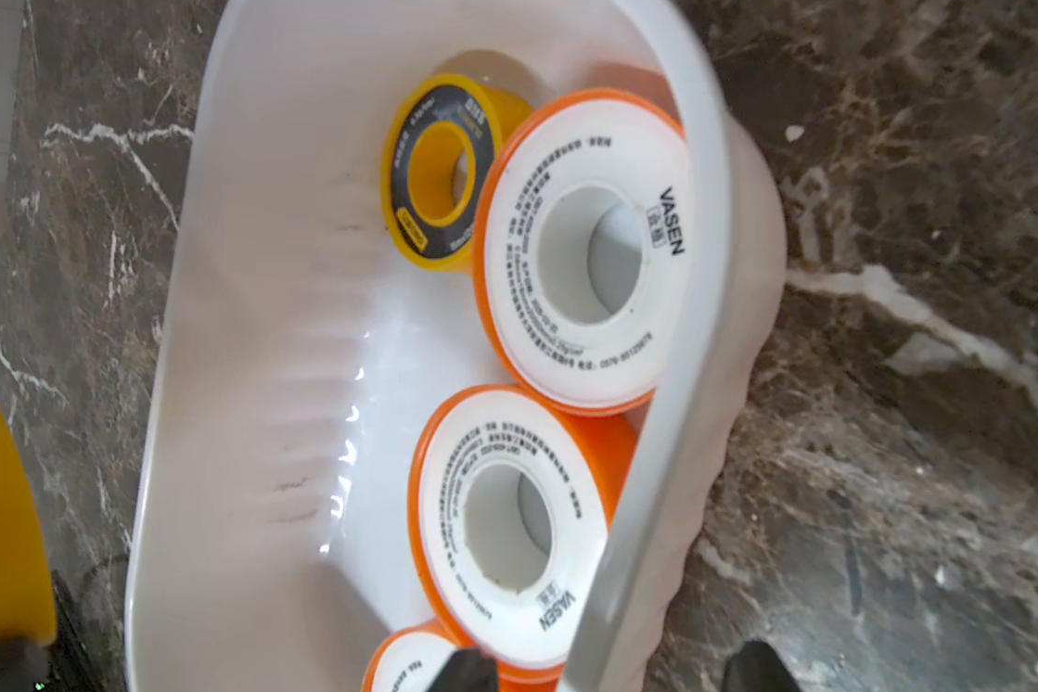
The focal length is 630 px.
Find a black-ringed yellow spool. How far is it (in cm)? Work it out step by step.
Location: (460, 119)
Edges: (405, 256), (476, 82)
Span in the image = √((476 − 405)² + (256 − 82)²) = 188 px
Physical span ≈ 5.4 cm
Depth = focal length × physical span / span in the image = 630 × 5.4 / 188 = 18.1 cm
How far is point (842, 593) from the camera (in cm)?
14.3
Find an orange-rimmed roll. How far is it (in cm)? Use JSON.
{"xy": [584, 211], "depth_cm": 15.8}
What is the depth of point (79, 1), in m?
0.40
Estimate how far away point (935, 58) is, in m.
0.13
